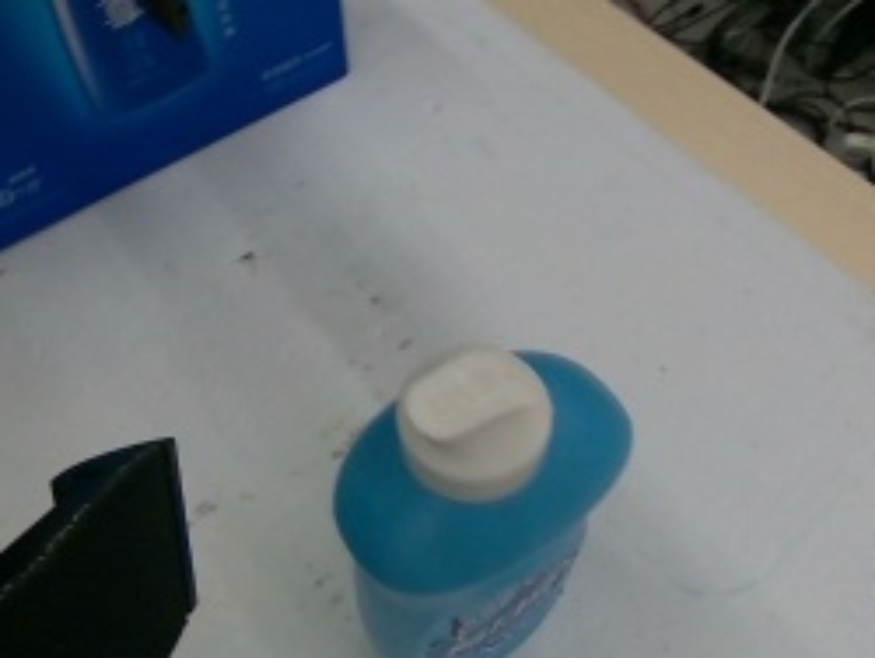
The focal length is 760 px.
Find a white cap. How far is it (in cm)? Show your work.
Position in the image: (477, 400)
Opposite edges: (407, 462), (544, 393)
Apparent size = √((544 − 407)² + (462 − 393)²) = 153 px
Actual size ≈ 3.1 cm
Distance = focal length × actual size ÷ apparent size = 760 × 3.1 ÷ 153 = 15.4 cm
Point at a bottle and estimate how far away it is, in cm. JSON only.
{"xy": [481, 467], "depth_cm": 15.3}
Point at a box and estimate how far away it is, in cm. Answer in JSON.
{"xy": [64, 92], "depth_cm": 37.1}
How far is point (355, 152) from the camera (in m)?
0.451
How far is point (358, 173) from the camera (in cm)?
44.3
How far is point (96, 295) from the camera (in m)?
0.400
